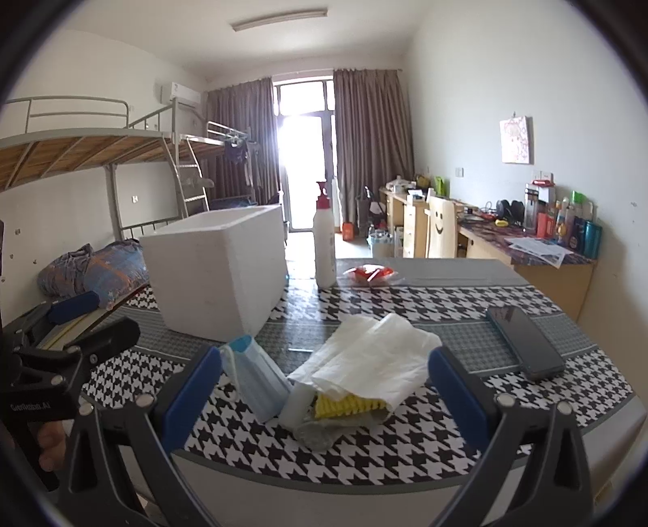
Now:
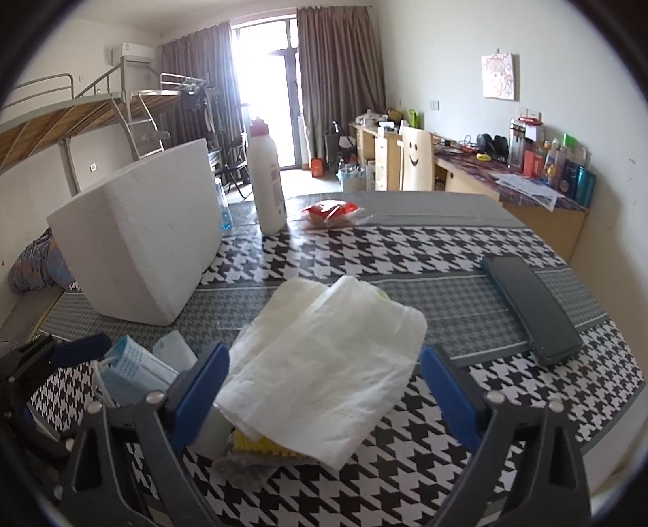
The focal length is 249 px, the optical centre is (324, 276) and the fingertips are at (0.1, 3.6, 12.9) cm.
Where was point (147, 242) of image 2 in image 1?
[243, 278]
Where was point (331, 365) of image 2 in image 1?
[386, 359]
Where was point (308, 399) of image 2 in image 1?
[374, 375]
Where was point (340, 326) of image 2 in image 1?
[391, 340]
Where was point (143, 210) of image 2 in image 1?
[243, 254]
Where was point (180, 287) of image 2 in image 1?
[259, 317]
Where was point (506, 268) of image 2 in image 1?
[506, 315]
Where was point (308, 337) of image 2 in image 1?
[372, 343]
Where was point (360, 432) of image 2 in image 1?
[405, 390]
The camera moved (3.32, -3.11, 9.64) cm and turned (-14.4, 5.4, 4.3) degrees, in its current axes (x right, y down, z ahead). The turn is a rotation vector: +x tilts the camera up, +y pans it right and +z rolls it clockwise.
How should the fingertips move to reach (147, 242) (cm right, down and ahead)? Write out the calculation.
In image 1: (243, 278)
Lens distortion: too large to triangulate
Depth ≈ 18.4 cm
Right of the camera ≈ -16.3 cm
Down from the camera ≈ -3.1 cm
Offset = (right, down, depth) - fingertips = (-16.3, -3.1, 18.4) - (0.1, 3.6, 12.9) = (-16.4, -6.7, 5.5) cm
Would closing now pinch that exact spot? no
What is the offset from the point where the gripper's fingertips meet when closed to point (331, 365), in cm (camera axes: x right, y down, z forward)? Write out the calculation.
In image 1: (386, 359)
Lens distortion: small
Without the rotation = (386, 359) rotated by (14.4, -5.4, -4.3) degrees = (363, 289)
Disparity in y = 289 - 365 = -76 px
Pixels from centre = 289 - 276 = 13 px
Depth = (focal length * move down - pixels from centre * move ahead) / disparity = (249 * (-3.11) - 13 * 9.64) / (-76) = (-774.39 - 125.32) / (-76) = -899.71 / (-76) = 11.8 cm
Right of the camera ≈ 0.4 cm
Down from the camera ≈ 4.4 cm
Offset = (right, down, depth) - fingertips = (0.4, 4.4, 11.8) - (0.1, 3.6, 12.9) = (0.3, 0.8, -1.1) cm
Would closing now pinch that exact spot? yes
